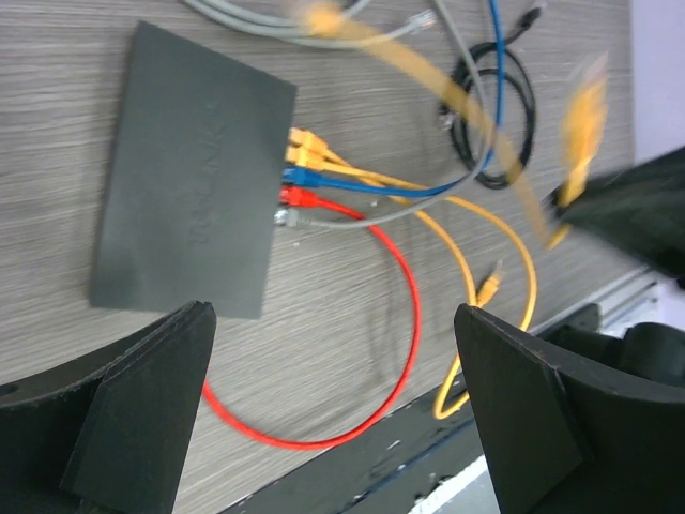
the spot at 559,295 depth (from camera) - 0.534 meters
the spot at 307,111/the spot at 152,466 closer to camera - The spot at 152,466
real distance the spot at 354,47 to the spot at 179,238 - 0.203 meters
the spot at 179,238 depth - 0.244 meters
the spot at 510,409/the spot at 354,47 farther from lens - The spot at 354,47
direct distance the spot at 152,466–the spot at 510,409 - 0.087 meters
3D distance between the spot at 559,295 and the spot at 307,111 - 0.406 meters
